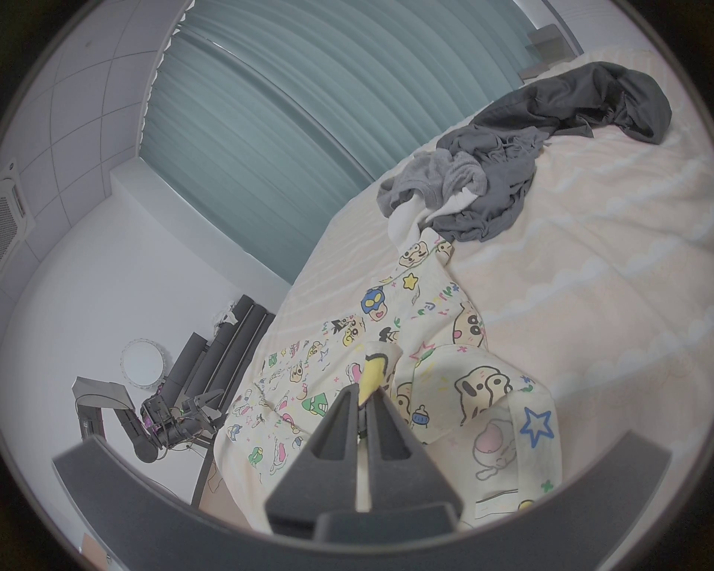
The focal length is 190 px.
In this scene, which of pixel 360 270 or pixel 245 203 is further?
pixel 245 203

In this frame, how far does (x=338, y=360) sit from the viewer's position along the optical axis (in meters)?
0.262

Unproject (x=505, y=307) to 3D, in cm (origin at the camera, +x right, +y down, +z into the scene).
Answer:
(13.7, 2.0, 14.9)

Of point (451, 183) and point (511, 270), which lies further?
point (451, 183)

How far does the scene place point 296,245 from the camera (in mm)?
2026

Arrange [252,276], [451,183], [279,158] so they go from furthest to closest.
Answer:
[252,276] > [279,158] > [451,183]

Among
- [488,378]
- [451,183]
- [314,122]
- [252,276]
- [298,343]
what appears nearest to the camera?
[488,378]

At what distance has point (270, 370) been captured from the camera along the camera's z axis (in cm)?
45.3

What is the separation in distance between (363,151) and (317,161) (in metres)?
0.369

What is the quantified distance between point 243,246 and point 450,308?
247.2 cm

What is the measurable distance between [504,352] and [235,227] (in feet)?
7.971

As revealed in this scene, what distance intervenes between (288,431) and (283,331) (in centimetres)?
37.0

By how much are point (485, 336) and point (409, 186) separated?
0.243 metres

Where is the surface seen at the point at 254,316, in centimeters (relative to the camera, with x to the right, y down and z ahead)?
(-111.6, 34.1, 195.0)

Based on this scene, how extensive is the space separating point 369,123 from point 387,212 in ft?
3.376

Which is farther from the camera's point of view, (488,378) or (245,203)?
(245,203)

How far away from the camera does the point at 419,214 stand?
0.297m

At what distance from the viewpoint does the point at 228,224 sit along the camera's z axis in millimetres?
1887

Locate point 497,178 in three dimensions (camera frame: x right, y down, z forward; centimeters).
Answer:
(18.3, -13.9, 19.6)

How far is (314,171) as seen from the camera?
4.471ft

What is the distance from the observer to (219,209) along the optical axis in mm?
1745

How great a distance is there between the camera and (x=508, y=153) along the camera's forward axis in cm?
21.6

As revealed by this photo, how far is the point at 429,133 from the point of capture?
998mm
